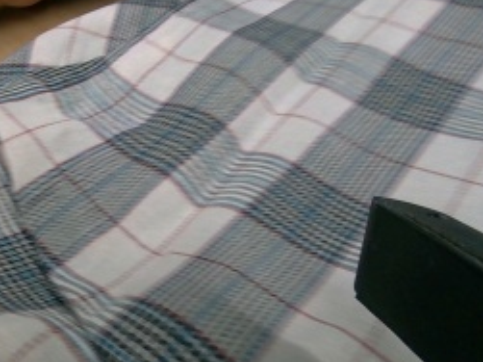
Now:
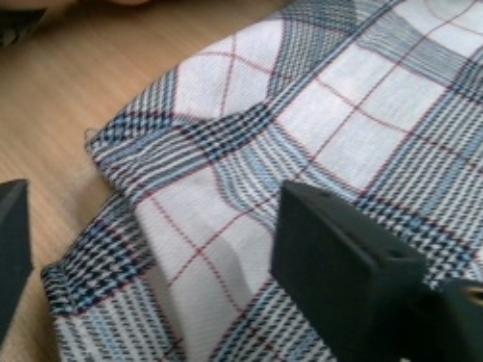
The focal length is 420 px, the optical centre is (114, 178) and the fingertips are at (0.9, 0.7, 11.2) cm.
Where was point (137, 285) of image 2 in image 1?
out of view
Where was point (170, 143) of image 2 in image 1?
[23, 80]
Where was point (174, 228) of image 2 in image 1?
[16, 122]
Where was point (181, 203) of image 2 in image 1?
[25, 111]
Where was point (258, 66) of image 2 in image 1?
[97, 33]
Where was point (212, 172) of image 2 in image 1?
[53, 96]
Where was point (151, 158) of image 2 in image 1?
[8, 89]
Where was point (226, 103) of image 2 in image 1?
[70, 56]
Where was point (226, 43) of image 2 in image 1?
[73, 21]
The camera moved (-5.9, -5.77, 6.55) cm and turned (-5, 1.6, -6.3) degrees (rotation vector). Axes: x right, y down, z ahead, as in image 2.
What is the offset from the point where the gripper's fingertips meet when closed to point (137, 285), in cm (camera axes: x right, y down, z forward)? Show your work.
In image 1: out of view, so can't triangulate
Depth ~ 10.3 cm
Right of the camera = (x - centre x) * depth / focal length = (137 - 114) * 10.3 / 420 = 0.6 cm
Down from the camera = (y - centre y) * depth / focal length = (285 - 178) * 10.3 / 420 = 2.6 cm
From the fingertips = (right, down, depth) - fingertips = (0.6, 2.6, 10.3) - (0.9, 0.7, 11.2) = (-0.3, 1.9, -0.9) cm
If I closed now, would that point be between the fingertips? maybe
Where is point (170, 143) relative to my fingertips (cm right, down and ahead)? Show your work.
In image 1: (23, 80)
Lens distortion: small
Without the rotation = (23, 80) rotated by (5, -1.6, 6.3) degrees = (22, 29)
Disparity in x = 22 - 170 = -148 px
Pixels from centre = 22 - 114 = -92 px
Depth = (focal length * move right - pixels from centre * move ahead) / disparity = (420 * (-5.9) - (-92) * 6.55) / (-148) = (-2478 - (-602.6)) / (-148) = -1875.4 / (-148) = 12.7 cm
Right of the camera = (x - centre x) * depth / focal length = (170 - 114) * 12.7 / 420 = 1.7 cm
Down from the camera = (y - centre y) * depth / focal length = (143 - 178) * 12.7 / 420 = -1.1 cm
From the fingertips = (right, down, depth) - fingertips = (1.7, -1.1, 12.7) - (0.9, 0.7, 11.2) = (0.8, -1.8, 1.5) cm
If I closed now, would that point be between the fingertips? no
